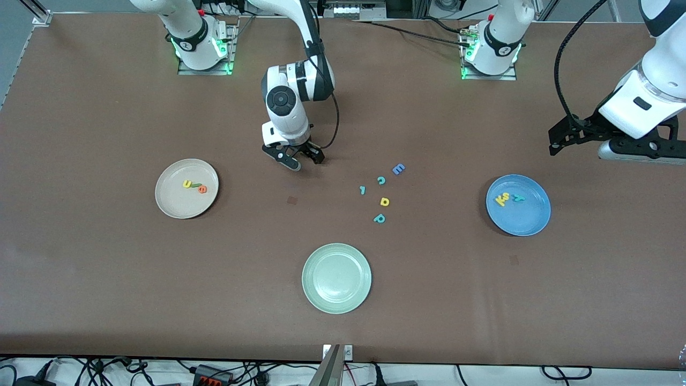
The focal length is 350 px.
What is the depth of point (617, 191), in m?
1.122
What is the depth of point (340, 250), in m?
1.049
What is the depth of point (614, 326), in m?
0.990
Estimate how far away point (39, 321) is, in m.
0.992
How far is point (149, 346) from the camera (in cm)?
96.9
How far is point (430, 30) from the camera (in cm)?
133.2
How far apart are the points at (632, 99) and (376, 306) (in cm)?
76.1
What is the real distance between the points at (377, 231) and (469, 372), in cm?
45.6
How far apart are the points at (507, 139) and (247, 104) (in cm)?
89.9
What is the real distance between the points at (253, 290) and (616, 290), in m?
1.059
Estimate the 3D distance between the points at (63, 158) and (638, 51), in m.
2.068
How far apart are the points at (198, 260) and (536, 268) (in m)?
1.010
